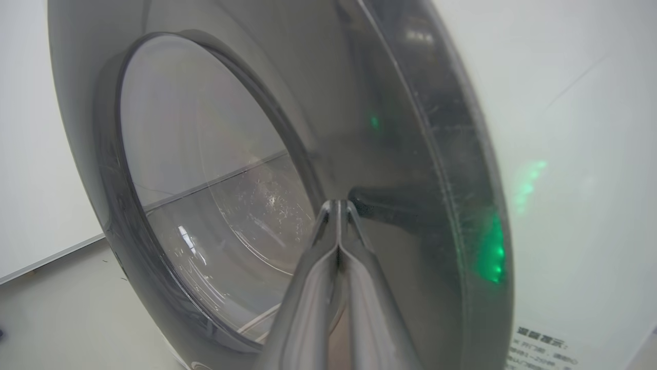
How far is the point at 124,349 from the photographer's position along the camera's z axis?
56.0 centimetres

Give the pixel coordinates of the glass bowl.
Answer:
(205, 179)

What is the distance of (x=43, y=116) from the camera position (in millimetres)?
634

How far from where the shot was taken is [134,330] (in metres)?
0.60

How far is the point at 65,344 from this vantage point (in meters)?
0.55
